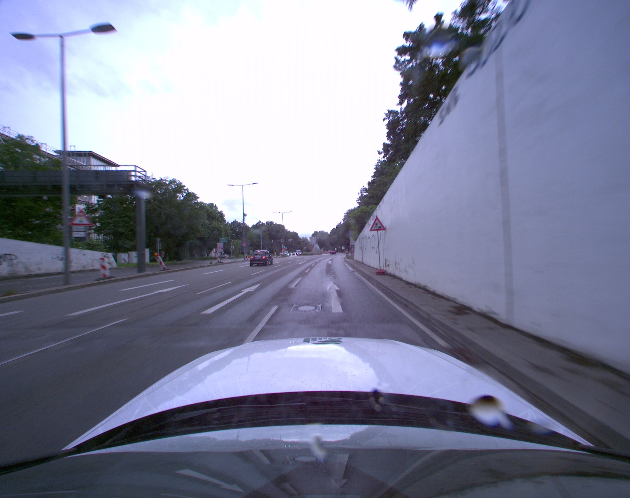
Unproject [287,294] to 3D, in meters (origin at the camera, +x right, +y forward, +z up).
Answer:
(-1.09, 8.00, -1.56)

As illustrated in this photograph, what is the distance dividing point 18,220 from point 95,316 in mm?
26626

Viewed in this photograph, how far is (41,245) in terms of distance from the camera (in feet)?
66.9

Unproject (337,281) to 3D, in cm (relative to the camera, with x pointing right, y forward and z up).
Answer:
(83, 1075, -153)

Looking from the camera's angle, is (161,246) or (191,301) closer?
(191,301)

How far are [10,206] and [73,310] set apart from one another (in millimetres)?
26290

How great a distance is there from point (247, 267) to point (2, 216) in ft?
74.4

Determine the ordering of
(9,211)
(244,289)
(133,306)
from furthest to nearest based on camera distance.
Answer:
(9,211)
(244,289)
(133,306)

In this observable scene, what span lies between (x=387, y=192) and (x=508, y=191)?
7911 millimetres

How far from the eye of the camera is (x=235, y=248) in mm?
61899

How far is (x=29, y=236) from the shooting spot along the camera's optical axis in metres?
21.2

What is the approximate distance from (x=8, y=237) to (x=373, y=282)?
30047mm

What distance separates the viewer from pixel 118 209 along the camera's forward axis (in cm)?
3422

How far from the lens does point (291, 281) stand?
11052 millimetres

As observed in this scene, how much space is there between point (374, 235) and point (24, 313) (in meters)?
14.6

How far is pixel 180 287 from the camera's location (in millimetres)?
9785

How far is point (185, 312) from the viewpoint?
5837mm

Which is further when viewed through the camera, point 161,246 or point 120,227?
point 161,246

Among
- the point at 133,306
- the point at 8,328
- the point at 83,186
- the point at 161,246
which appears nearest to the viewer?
the point at 8,328

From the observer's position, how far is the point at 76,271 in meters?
22.8

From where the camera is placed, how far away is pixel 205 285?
10193mm

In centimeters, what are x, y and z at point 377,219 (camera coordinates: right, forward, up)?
(300, 1222, 144)

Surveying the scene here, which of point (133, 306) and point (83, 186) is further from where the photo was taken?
point (83, 186)
